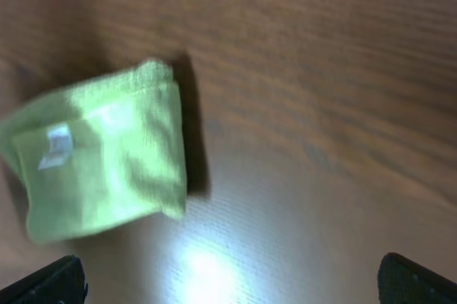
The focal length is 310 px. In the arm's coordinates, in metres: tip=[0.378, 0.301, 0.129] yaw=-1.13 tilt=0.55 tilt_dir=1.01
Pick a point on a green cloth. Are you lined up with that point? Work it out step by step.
Green cloth: at (89, 143)
Going straight down, the gripper lands at: (285, 218)
Gap right in the picture ~ -0.146 m
Gap up in the picture ~ 0.056 m
Picture right, in the arm's axes = (cos(yaw), sin(yaw)) = (cos(-1.13), sin(-1.13)) = (0.427, -0.904)
Picture up, in the arm's axes = (-sin(yaw), cos(yaw)) = (0.904, 0.427)
Move = gap right * picture right + gap up * picture up = -0.146 * (0.427, -0.904) + 0.056 * (0.904, 0.427) = (-0.012, 0.156) m
Goal = tip + move = (0.378, 0.301) + (-0.012, 0.156) = (0.366, 0.457) m
Distance to move = sqrt((-0.012)**2 + 0.156**2) = 0.156 m
Lined up (within 0.02 m)? 0.156 >= 0.02, so no
